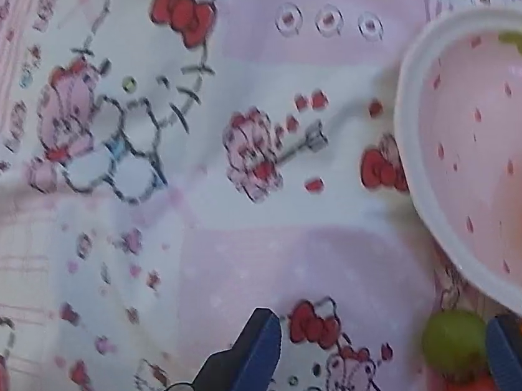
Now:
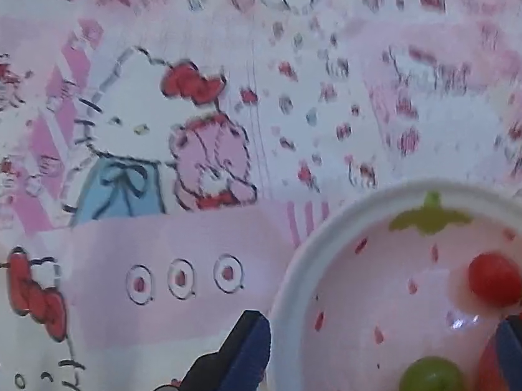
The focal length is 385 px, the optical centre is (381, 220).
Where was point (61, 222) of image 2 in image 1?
out of view
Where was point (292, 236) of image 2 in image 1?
[425, 17]
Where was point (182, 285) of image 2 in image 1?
[328, 24]
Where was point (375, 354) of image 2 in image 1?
[473, 129]
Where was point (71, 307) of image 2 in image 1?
[219, 19]
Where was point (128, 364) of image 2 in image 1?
[258, 76]
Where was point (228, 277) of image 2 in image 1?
[370, 28]
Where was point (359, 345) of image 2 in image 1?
[462, 115]
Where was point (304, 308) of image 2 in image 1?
[430, 64]
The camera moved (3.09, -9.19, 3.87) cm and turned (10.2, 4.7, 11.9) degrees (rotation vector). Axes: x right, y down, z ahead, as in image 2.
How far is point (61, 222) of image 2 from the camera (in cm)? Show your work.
Same point in image 1: out of view, so can't triangulate
Depth by eye: about 14.0 cm
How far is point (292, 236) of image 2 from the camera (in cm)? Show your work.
Same point in image 1: (425, 17)
Lens distortion: too large to triangulate
Depth by eye: about 18.6 cm
